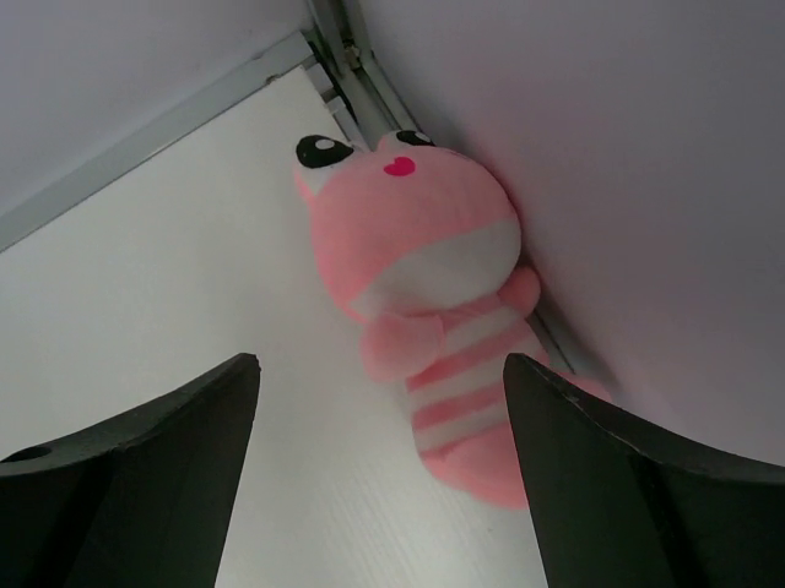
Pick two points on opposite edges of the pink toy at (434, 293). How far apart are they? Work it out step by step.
True size ≈ 17.9 cm
Edges: (384, 138), (504, 505)
Apparent size = √((504 − 384)² + (505 − 138)²) = 386 px
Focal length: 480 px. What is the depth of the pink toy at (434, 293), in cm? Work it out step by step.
Depth = focal length × true size / apparent size = 480 × 17.9 / 386 = 22.3 cm
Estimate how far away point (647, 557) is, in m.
0.069
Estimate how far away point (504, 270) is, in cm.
22.0
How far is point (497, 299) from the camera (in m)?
0.222
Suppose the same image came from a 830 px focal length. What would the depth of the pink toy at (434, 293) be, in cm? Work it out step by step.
Depth = focal length × true size / apparent size = 830 × 17.9 / 386 = 38.5 cm
